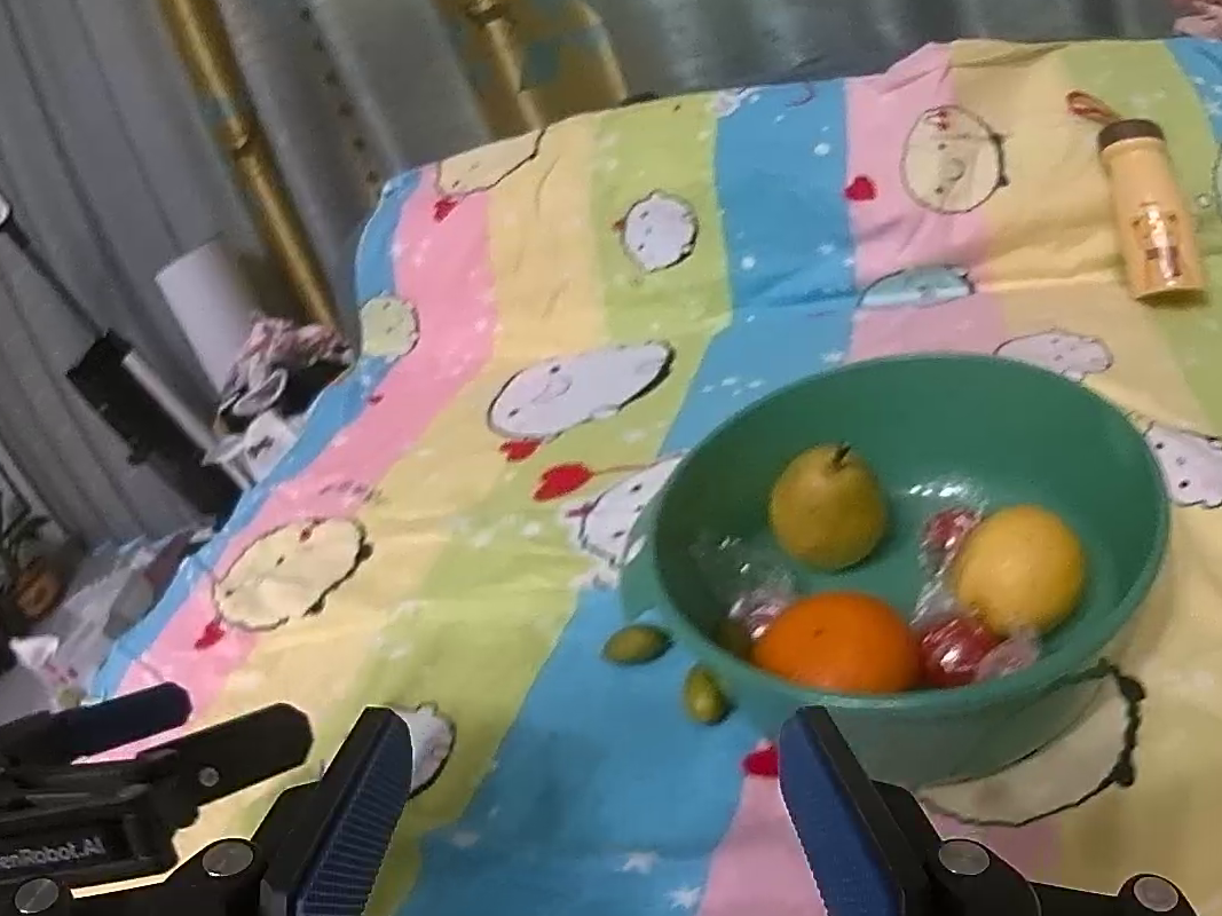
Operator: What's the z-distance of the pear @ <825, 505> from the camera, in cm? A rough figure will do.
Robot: 30 centimetres
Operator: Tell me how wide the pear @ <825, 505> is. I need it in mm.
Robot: 55 millimetres
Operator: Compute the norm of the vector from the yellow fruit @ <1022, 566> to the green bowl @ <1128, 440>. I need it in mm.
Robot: 70 millimetres
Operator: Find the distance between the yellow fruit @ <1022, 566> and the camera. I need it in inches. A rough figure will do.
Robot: 9 inches
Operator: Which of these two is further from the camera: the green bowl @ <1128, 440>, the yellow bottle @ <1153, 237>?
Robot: the yellow bottle
